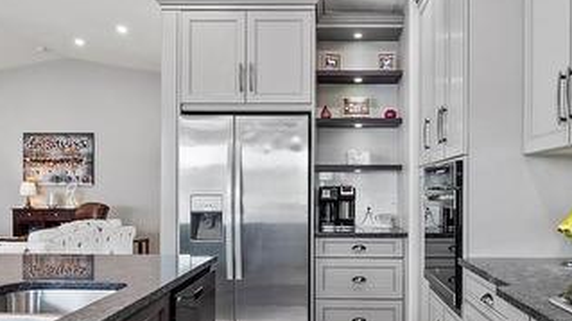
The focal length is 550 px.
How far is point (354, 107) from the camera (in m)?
4.68
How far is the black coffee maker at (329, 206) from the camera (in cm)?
470.3
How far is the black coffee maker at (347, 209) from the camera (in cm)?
468.8
